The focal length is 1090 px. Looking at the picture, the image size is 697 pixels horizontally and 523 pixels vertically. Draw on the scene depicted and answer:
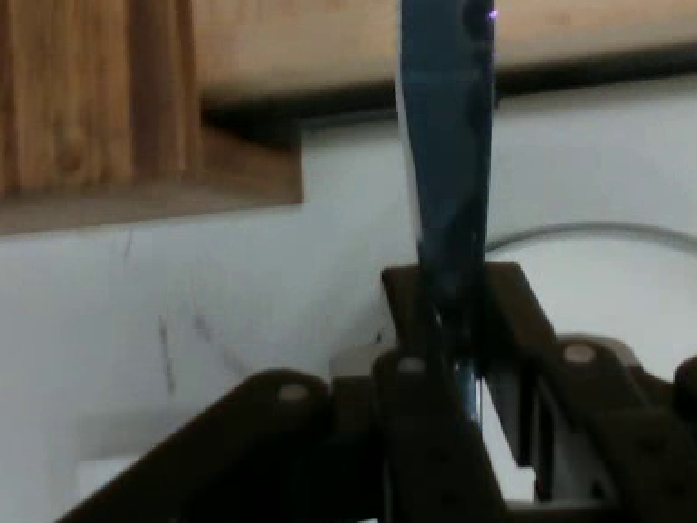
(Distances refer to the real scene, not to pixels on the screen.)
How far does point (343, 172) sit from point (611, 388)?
11.38 inches

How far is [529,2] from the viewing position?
1.050 feet

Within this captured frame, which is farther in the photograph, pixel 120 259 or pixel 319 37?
pixel 120 259

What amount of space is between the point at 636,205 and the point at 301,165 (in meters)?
0.13

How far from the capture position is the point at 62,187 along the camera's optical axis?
0.29m

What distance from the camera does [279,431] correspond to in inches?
5.32

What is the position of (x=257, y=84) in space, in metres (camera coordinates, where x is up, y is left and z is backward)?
(0.052, 0.026, -0.316)

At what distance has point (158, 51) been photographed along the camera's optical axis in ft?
0.94

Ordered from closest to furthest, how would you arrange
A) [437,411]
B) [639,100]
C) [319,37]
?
[437,411]
[319,37]
[639,100]

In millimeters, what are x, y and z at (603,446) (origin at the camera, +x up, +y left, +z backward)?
(-20, -27, -122)

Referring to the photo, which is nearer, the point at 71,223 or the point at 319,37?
the point at 319,37

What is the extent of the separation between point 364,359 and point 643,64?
244 millimetres

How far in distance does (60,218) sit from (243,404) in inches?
10.12

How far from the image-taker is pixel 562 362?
152mm

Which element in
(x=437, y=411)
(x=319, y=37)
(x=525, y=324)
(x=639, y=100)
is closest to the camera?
(x=437, y=411)

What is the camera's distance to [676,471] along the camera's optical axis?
11.6cm

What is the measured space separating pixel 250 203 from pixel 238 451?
0.910 feet

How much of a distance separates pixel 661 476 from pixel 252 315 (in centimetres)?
32.3

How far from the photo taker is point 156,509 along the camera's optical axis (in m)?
0.12

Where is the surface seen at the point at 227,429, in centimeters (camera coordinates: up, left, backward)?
(-2.1, 1.5, -13.5)

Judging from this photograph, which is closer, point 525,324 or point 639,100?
point 525,324

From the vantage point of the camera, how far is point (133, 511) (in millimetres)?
118

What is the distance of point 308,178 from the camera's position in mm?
429
